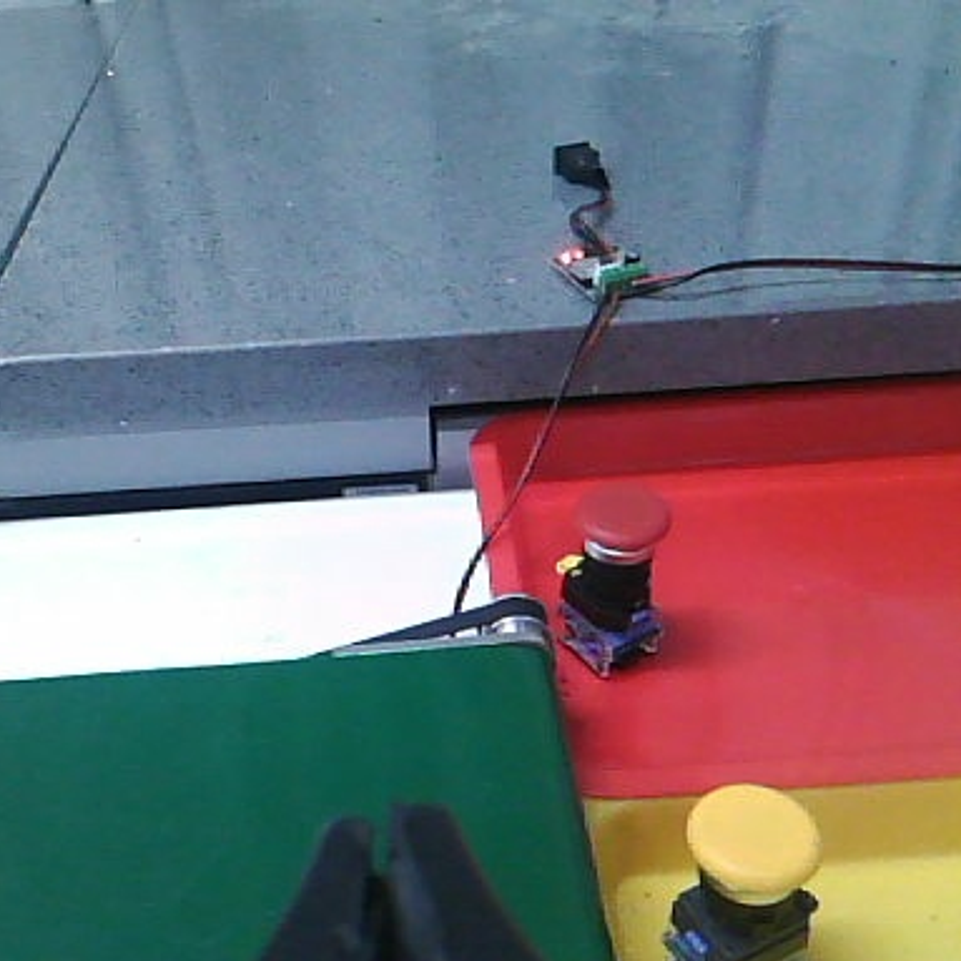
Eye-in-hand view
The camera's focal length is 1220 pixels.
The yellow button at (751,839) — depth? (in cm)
35.8cm
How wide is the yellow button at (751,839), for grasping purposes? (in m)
0.036m
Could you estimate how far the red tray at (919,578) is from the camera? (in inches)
21.8in
